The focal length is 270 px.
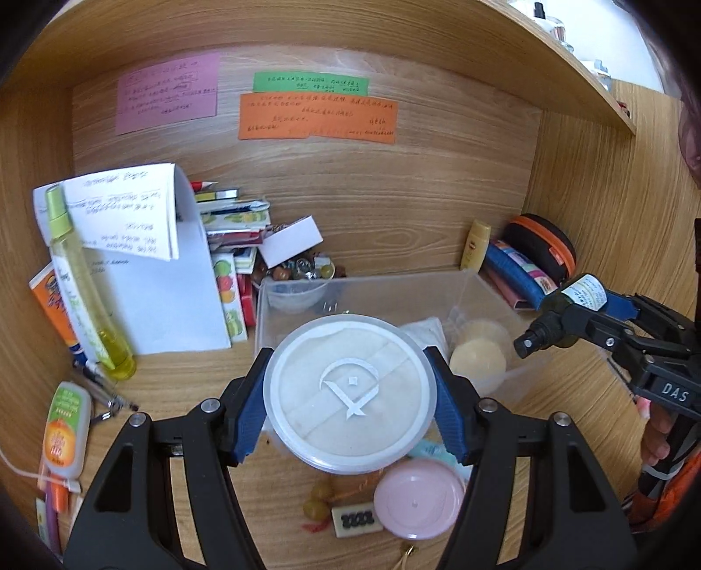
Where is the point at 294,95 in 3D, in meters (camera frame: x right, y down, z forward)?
(-0.069, -0.230, 0.266)

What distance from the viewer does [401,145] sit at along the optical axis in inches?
13.56

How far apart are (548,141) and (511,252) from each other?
0.25 metres

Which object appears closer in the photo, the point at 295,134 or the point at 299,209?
the point at 295,134

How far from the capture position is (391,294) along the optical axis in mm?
310

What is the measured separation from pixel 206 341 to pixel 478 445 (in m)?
0.29

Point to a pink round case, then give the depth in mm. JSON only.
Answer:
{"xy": [419, 500], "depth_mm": 125}

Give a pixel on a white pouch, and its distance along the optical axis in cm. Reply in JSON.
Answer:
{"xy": [427, 329], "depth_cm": 26.2}

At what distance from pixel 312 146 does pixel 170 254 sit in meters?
0.23

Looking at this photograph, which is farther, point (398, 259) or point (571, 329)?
point (398, 259)

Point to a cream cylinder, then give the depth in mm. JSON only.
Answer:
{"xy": [476, 362], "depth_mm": 207}

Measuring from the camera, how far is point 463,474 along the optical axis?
0.17 meters

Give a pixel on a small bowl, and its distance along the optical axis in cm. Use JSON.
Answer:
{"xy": [296, 296], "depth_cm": 29.2}

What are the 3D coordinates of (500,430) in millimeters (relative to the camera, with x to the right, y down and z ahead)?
(44, 43, 61)

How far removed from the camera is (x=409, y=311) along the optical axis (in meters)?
0.33

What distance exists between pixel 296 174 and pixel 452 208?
265mm

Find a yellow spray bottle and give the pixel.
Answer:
(83,285)

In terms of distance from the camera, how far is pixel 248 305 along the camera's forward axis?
0.931 feet

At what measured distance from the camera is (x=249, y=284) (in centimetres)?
29.0

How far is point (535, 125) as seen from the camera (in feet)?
1.20

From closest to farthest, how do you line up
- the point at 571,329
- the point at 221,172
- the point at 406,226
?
the point at 571,329 < the point at 221,172 < the point at 406,226

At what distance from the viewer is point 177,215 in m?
0.19

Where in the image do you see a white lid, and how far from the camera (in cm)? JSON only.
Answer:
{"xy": [349, 399], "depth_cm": 8.8}
